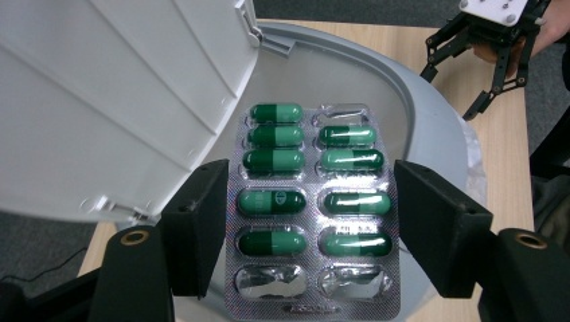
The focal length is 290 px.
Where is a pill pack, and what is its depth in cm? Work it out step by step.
Pixel: (313, 260)
Edges: (227, 211), (397, 211)
Apparent size = 397 - 227 = 170 px
True size ≈ 4.9 cm
Distance from the camera = focal length × true size / apparent size = 290 × 4.9 / 170 = 8.4 cm
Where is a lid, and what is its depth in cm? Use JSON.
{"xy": [125, 74], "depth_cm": 14.0}
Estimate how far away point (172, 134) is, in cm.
18.3
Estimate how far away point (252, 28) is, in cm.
20.7
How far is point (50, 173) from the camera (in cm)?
12.5
